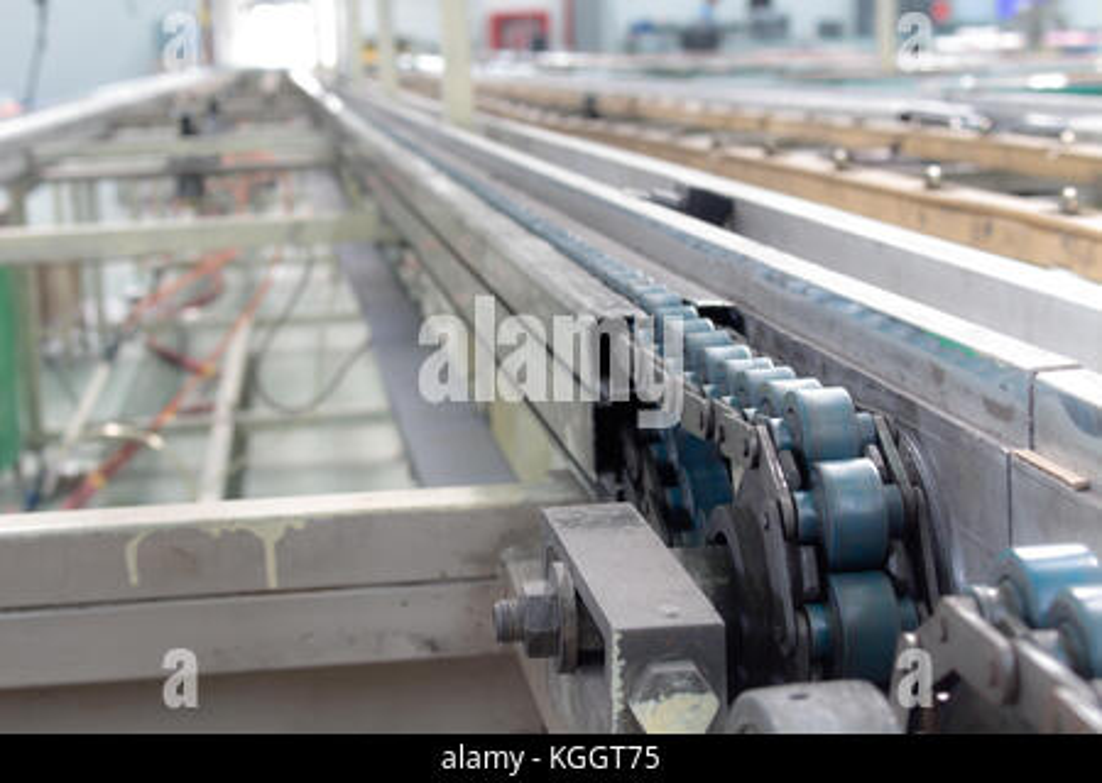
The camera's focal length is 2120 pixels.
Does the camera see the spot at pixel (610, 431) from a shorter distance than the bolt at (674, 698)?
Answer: nope
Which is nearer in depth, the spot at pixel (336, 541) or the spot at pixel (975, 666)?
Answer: The spot at pixel (975, 666) is in front.
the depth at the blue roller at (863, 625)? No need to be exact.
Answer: Close to 0.69 meters.
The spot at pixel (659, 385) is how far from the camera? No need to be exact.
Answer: 0.74 meters.
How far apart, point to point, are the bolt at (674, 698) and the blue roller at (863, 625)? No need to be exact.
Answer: approx 0.07 meters
